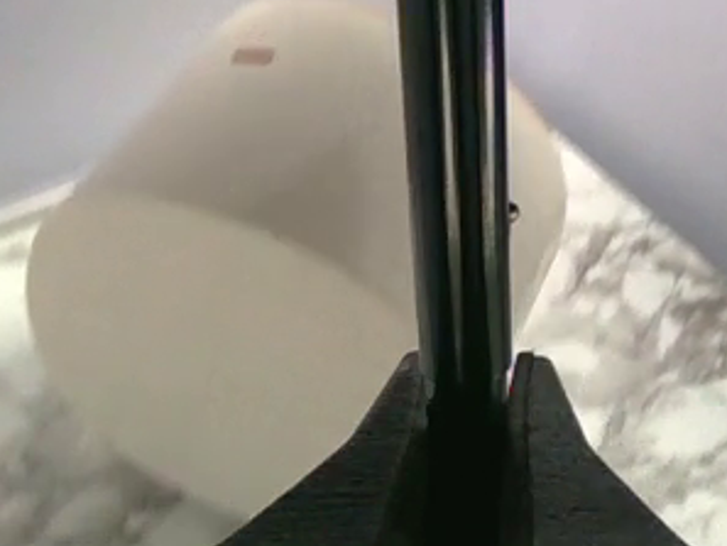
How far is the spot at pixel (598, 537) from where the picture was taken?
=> Around 8.2 cm.
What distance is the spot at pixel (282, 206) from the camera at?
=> Looks like 44.6 cm.
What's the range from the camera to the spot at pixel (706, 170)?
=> 84.9 cm, roughly.
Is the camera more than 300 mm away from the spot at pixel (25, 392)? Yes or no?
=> yes
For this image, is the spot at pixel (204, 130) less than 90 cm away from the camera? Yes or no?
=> yes
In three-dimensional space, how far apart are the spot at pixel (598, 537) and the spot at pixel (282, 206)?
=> Somewhere around 37.0 cm.
